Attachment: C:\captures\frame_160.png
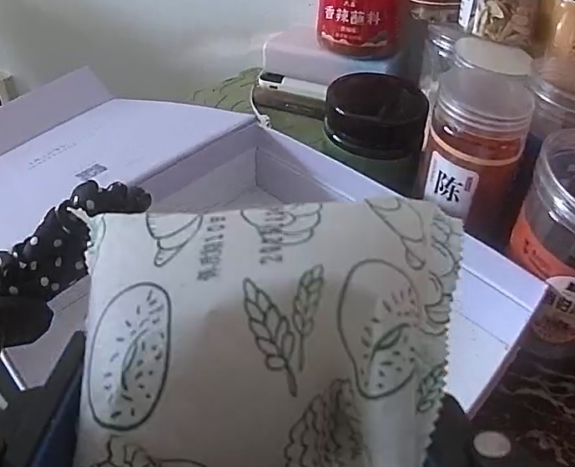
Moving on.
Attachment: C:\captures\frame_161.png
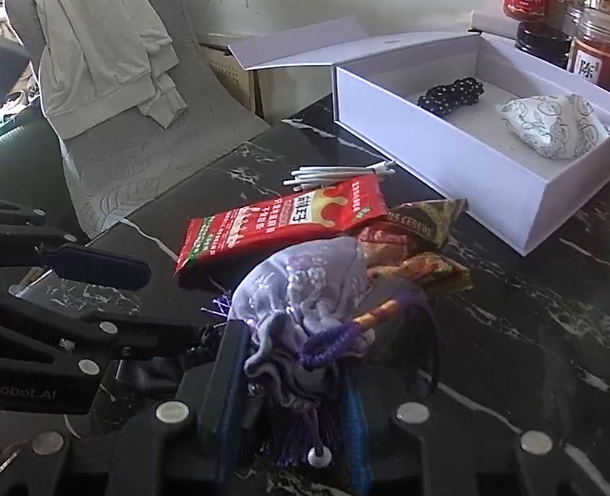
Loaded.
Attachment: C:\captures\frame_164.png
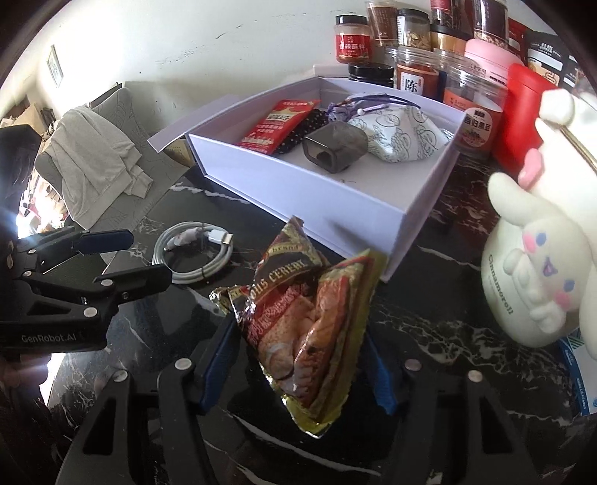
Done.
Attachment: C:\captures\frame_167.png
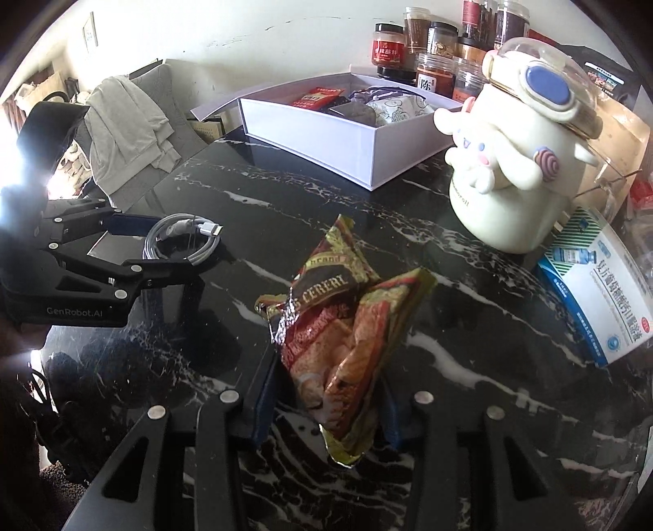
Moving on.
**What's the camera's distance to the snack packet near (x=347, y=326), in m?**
0.093 m.

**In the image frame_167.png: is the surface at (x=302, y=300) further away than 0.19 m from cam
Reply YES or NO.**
NO.

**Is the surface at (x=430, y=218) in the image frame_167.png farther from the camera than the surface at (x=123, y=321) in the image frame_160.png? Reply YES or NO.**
YES.

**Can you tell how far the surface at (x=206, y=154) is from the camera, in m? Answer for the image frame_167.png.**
0.286 m.

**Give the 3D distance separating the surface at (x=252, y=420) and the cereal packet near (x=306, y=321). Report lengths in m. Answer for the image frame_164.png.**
0.074 m.

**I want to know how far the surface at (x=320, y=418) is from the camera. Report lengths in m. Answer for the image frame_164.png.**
0.083 m.

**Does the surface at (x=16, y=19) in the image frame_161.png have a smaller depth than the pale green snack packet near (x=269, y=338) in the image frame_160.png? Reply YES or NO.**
NO.

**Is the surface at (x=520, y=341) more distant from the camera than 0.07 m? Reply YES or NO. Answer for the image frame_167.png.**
YES.

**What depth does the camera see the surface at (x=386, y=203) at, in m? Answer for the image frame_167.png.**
0.205 m.

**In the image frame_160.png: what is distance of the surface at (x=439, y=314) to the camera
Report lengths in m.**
0.088 m.

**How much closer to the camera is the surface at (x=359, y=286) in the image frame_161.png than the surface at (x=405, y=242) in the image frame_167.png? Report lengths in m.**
0.047 m.

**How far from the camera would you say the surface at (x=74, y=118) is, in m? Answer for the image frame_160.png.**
0.477 m.

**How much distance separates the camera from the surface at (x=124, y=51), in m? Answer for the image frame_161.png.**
0.785 m.

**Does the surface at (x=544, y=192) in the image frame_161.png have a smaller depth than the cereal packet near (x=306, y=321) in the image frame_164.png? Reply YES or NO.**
NO.

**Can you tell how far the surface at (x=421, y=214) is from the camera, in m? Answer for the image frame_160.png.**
0.095 m.

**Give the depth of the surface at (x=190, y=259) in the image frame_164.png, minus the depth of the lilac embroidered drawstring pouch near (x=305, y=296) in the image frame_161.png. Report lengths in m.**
0.056 m.

